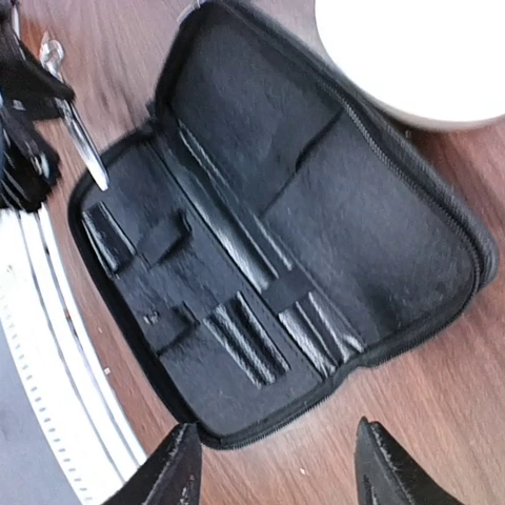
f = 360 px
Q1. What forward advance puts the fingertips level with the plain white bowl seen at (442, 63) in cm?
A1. 8

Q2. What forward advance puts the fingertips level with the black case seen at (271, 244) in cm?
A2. 12

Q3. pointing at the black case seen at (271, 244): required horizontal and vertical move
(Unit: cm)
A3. left by 0, then up by 1

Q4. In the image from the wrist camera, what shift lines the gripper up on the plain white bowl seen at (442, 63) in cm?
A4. right by 7, then up by 11

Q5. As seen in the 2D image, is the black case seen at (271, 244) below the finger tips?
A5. no

